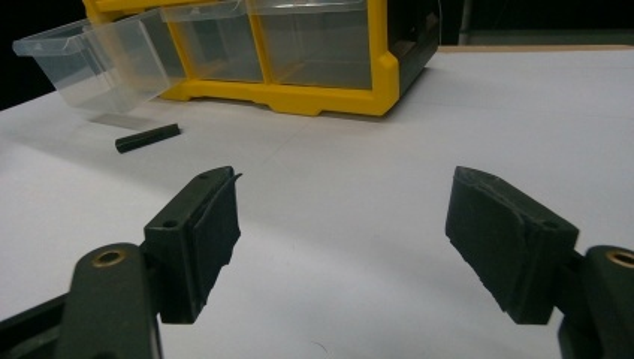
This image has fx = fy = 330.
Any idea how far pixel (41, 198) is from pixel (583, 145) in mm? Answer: 415
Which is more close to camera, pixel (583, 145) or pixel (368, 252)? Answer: pixel (368, 252)
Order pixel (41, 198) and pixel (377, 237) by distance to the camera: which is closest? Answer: pixel (377, 237)
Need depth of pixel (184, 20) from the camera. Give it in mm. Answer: 327
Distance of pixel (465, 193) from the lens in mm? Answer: 90
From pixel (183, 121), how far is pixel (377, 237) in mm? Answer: 269
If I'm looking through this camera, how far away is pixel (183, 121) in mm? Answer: 356
